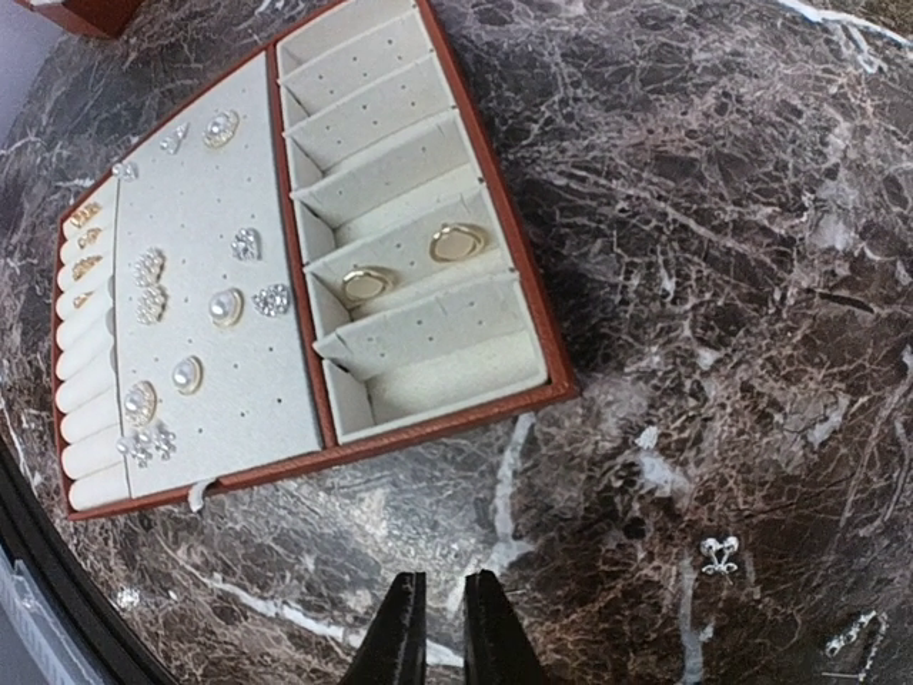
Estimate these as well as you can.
- Which edge of the photo, right or left, is the cream tray at (x=300, y=291) farther from?
= right
- To push the cream tray at (x=300, y=291) aside, should the gripper travel along the left or right part of the frame?
= left
